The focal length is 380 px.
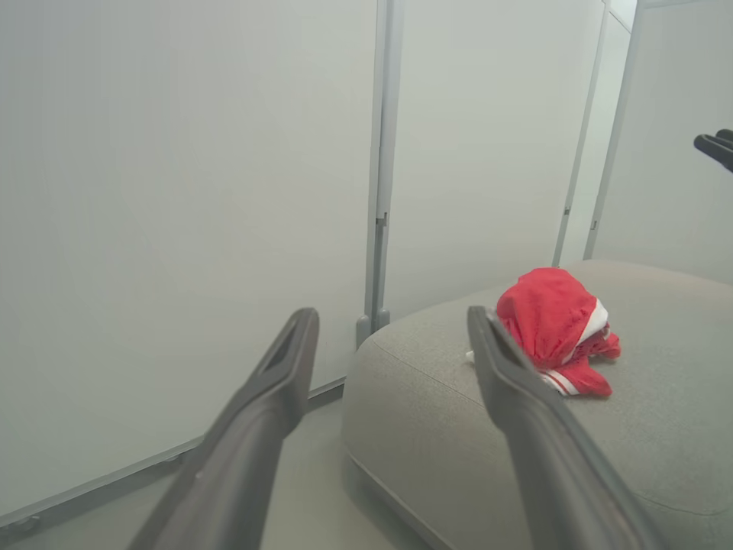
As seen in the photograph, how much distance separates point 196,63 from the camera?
56.0 centimetres

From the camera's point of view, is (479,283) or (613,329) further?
(479,283)

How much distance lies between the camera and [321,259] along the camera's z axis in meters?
0.84

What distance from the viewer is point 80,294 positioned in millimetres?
568

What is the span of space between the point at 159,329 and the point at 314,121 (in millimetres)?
466

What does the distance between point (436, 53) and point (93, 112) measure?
2.301 feet

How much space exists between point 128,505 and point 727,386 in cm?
97.8

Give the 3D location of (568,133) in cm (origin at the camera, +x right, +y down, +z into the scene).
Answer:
(77.6, -54.7, 136.0)

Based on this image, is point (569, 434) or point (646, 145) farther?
point (646, 145)

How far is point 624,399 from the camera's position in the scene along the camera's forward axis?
17.07 inches

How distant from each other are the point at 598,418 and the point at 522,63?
104.8 cm

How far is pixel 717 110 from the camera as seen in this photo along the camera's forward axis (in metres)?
0.98

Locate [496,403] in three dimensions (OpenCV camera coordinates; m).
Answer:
(0.028, 0.027, 0.078)

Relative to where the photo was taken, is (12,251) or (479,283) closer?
(12,251)

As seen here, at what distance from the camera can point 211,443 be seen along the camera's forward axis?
0.219 feet

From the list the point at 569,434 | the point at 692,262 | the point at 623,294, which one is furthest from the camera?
the point at 692,262

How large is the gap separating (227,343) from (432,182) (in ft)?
2.07

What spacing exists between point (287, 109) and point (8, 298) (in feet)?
1.63

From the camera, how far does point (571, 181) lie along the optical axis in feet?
4.81

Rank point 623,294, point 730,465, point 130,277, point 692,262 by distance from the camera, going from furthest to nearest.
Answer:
point 692,262
point 623,294
point 130,277
point 730,465

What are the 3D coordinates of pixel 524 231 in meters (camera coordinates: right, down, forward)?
(0.603, -0.167, 1.381)

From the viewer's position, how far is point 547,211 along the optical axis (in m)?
1.44

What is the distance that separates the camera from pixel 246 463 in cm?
6.4
